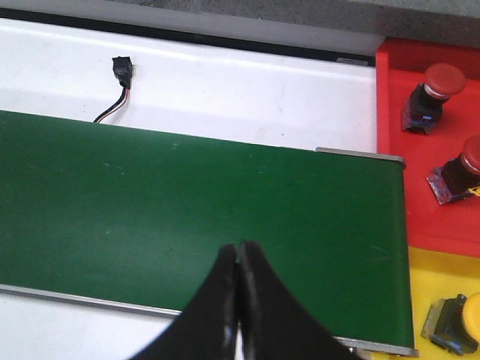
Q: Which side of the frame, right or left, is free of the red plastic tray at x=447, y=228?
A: left
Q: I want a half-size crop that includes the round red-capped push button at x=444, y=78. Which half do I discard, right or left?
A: left
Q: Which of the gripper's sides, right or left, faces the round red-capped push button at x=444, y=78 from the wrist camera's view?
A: right
